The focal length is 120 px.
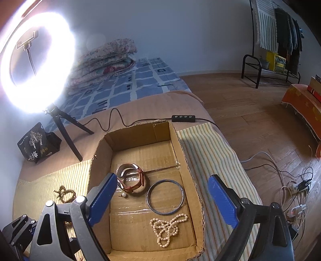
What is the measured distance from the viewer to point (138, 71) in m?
0.864

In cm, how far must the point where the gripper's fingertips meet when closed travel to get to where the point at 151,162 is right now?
14.3

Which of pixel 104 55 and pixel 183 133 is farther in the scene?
pixel 104 55

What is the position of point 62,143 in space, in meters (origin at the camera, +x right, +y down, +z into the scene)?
(-0.414, 0.019, 0.396)

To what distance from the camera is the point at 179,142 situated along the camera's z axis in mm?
217

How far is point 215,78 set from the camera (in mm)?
1319

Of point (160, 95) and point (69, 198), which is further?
point (160, 95)

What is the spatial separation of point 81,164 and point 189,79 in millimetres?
1458

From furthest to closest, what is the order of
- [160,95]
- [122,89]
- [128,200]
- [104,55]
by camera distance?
[104,55]
[122,89]
[160,95]
[128,200]

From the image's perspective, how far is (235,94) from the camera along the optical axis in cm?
102.3

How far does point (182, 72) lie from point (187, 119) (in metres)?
1.379

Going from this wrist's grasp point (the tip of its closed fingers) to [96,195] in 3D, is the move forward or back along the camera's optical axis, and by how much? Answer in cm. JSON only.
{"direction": "back", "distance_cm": 5.4}

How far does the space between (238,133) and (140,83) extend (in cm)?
69.6

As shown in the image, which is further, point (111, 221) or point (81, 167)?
point (81, 167)

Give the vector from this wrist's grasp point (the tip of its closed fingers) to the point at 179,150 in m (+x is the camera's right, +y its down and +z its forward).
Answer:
(0.031, -0.015, 0.101)

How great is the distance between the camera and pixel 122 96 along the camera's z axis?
58.1 centimetres

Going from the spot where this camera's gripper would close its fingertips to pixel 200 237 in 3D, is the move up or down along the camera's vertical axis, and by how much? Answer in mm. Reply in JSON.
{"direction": "down", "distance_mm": 97}

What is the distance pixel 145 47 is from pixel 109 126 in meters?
1.264

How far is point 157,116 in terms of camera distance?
389 mm

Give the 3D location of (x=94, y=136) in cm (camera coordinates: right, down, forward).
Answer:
(-23.0, -0.8, 38.3)

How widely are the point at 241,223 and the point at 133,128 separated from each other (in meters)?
0.260

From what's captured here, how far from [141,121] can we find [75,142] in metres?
0.273

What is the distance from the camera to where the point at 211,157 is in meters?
0.258

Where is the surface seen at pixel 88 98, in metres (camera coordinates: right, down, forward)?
(-0.484, -0.274, 0.686)

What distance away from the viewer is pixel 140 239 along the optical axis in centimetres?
16.0

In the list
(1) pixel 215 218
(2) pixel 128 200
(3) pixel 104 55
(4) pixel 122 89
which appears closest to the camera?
(1) pixel 215 218

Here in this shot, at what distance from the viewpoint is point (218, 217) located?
17.2 cm
